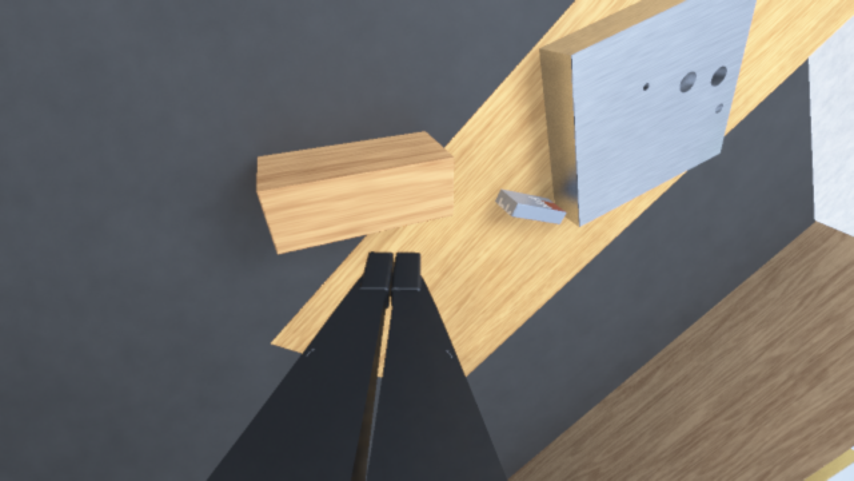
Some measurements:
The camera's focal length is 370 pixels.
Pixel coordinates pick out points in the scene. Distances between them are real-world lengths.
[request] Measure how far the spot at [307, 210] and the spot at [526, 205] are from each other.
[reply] 0.174 m
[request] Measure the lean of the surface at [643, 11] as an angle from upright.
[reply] 0°
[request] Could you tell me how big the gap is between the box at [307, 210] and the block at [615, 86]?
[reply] 0.097 m
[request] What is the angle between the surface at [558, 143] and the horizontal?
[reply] 90°
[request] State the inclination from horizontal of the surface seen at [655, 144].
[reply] 0°
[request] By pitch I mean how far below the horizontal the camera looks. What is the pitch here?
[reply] 50°
